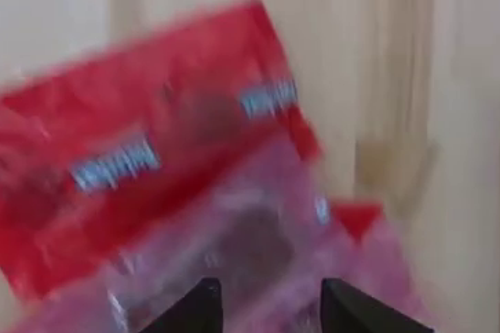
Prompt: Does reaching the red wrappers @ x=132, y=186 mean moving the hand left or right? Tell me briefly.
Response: Left, judging by the image.

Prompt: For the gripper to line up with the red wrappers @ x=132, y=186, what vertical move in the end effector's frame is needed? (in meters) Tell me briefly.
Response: Go 0.018 m up.

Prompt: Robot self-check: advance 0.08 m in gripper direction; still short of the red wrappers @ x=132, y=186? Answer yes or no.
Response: No

